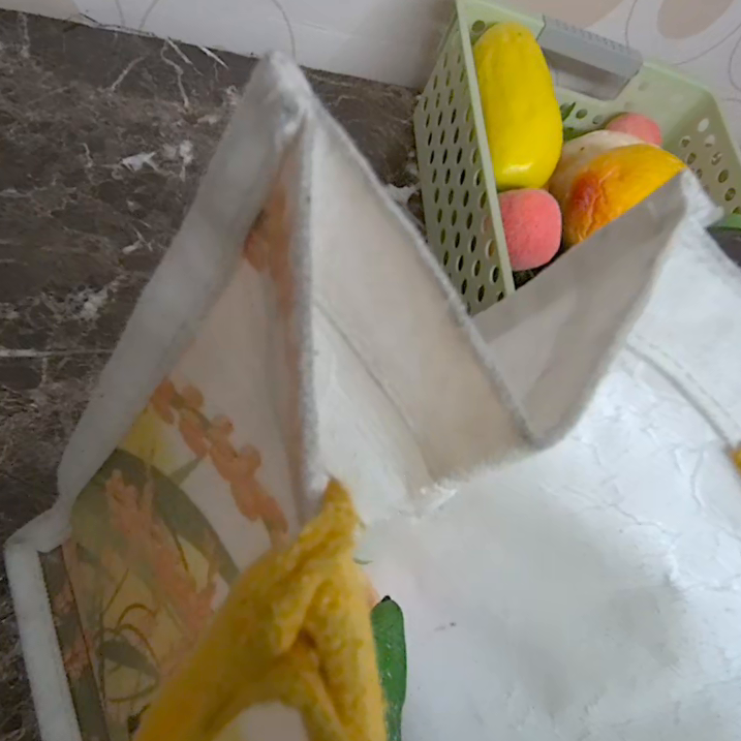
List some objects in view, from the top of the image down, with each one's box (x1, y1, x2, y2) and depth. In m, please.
yellow toy mango: [473, 22, 563, 192], 0.375 m
orange yellow toy fruit: [559, 143, 685, 249], 0.371 m

